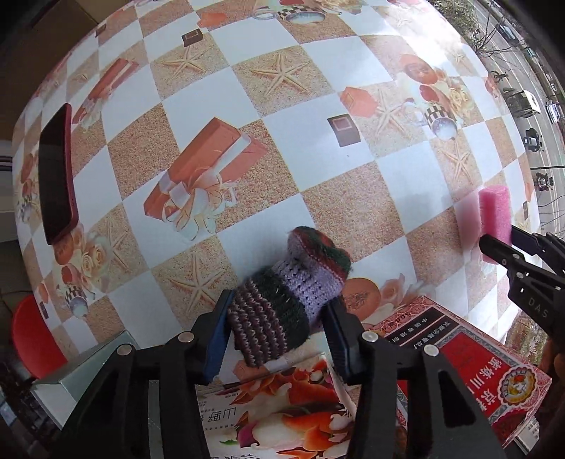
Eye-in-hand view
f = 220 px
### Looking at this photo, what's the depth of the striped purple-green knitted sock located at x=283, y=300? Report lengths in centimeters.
9.5 cm.

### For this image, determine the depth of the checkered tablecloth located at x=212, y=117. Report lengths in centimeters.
14.0 cm.

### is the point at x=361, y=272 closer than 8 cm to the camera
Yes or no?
No.

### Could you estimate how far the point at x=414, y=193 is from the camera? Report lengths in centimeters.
14.8 cm.

